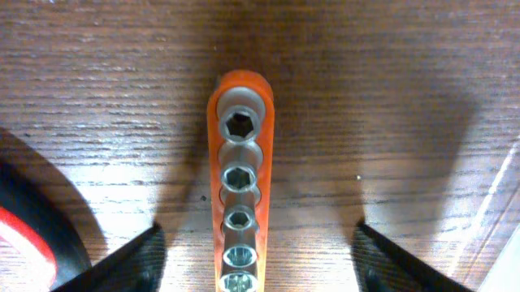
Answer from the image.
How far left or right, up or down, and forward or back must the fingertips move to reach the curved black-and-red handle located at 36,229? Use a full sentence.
For the tool tip to get to the curved black-and-red handle located at 36,229, move it 2.8 inches to the left, 0.4 inches up and 0.3 inches back.
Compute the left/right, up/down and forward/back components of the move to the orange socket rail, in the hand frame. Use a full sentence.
The end effector reaches the orange socket rail with its fingertips after moving 0.1 inches to the left, 2.4 inches up and 0.4 inches back.
